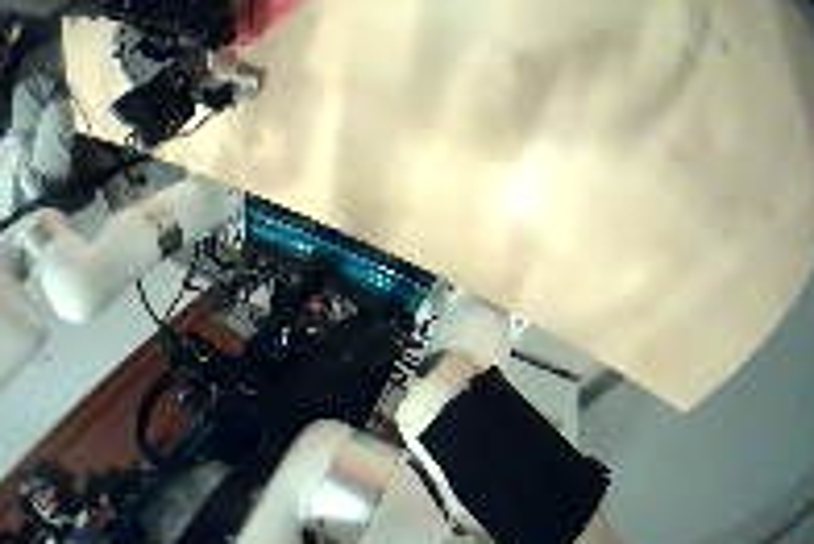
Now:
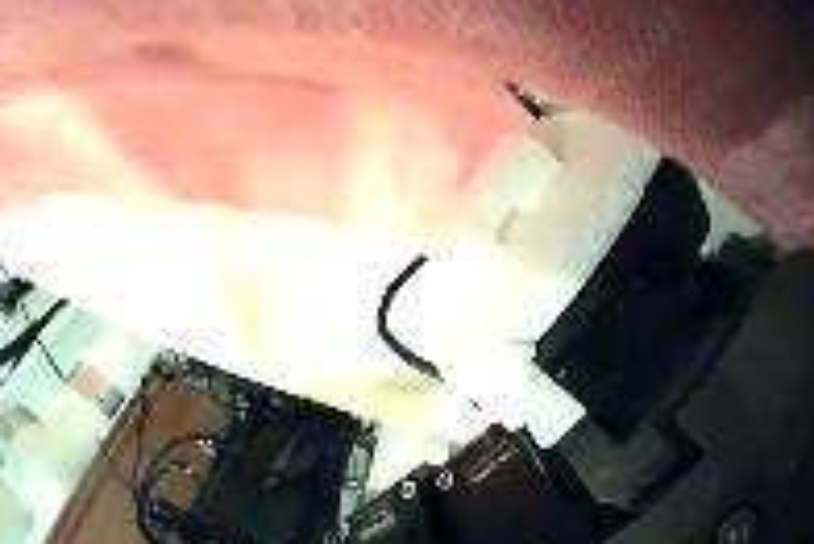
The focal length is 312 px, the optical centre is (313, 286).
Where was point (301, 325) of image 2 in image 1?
[407, 130]
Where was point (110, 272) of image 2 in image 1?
hidden
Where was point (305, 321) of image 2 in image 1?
[413, 124]
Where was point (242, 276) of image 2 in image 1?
[368, 75]
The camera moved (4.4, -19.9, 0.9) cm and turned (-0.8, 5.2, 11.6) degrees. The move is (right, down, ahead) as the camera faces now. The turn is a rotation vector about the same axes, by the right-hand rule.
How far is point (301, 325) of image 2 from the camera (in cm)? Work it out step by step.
Same point in image 1: (407, 130)
Lens distortion: too large to triangulate
Depth by eye ~ 26.8 cm
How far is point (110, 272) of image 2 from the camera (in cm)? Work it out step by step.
Same point in image 1: hidden, so can't triangulate
Depth by eye ~ 32.3 cm
